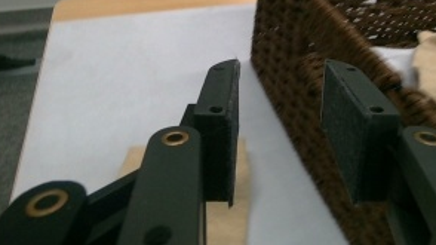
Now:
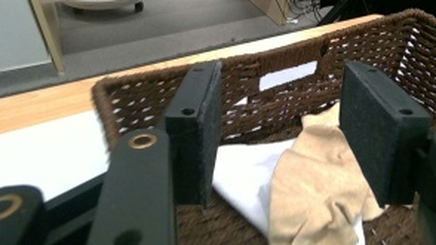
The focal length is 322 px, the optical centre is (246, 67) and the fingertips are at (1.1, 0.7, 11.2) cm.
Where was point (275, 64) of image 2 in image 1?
out of view
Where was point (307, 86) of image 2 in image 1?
out of view
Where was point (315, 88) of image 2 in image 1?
out of view
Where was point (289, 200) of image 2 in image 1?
out of view
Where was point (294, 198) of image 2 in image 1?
out of view
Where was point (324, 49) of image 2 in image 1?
out of view
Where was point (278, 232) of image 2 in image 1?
[431, 98]
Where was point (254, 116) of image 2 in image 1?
[379, 18]
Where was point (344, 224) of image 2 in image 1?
out of view
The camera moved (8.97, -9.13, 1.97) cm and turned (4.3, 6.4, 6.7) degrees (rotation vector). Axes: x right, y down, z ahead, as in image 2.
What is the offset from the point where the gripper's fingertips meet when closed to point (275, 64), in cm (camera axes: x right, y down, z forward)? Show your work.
Same point in image 1: out of view, so can't triangulate
Depth by eye ≈ 32.7 cm
Right of the camera = (x - centre x) × depth / focal length = (275 - 246) × 32.7 / 322 = 2.9 cm
Down from the camera = (y - centre y) × depth / focal length = (64 - 67) × 32.7 / 322 = -0.3 cm
From the fingertips = (right, down, depth) - fingertips = (2.9, -0.3, 32.7) - (1.1, 0.7, 11.2) = (1.8, -1.0, 21.5) cm
Between the fingers? no
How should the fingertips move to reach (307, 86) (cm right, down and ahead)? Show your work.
Same point in image 1: out of view, so can't triangulate
Depth by eye ≈ 36.6 cm
Right of the camera = (x - centre x) × depth / focal length = (307 - 246) × 36.6 / 322 = 6.9 cm
Down from the camera = (y - centre y) × depth / focal length = (86 - 67) × 36.6 / 322 = 2.2 cm
From the fingertips = (right, down, depth) - fingertips = (6.9, 2.2, 36.6) - (1.1, 0.7, 11.2) = (5.8, 1.5, 25.4) cm
Between the fingers? no
